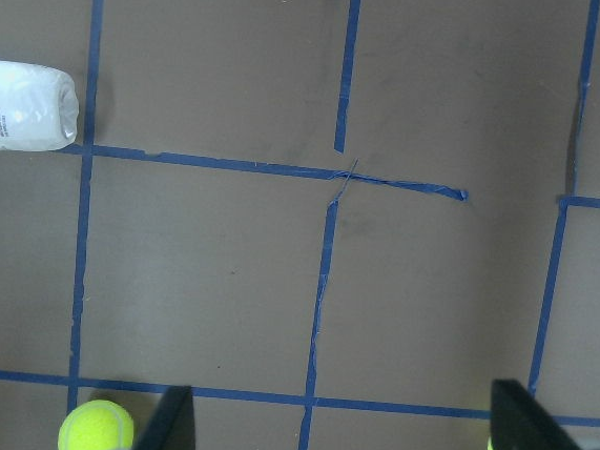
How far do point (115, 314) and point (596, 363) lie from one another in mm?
510

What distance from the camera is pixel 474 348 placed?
0.516 m

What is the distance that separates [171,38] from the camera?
46.2cm

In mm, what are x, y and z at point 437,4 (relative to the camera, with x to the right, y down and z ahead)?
(133, -213, 467)

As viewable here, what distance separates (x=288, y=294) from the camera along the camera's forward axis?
501 mm

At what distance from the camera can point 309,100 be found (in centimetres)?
47.5

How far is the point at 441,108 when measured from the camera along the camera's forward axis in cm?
48.1

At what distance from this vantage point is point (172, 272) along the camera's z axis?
1.617 feet

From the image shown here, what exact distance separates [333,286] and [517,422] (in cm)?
37.5

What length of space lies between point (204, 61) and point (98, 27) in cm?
10.4

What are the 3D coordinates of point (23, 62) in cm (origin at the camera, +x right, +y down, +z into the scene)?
(-26.3, -15.4, 46.1)

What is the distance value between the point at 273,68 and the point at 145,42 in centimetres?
12.4

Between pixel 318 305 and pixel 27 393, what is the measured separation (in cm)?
31.4

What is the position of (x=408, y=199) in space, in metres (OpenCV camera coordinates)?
(0.109, -0.026, 0.492)

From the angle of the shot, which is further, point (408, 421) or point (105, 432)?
point (408, 421)

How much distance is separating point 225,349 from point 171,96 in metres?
0.260

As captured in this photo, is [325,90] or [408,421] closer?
[325,90]

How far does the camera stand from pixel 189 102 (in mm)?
471

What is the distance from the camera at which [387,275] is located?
1.647 feet

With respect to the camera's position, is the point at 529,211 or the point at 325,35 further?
the point at 529,211

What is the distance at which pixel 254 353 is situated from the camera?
0.508 m
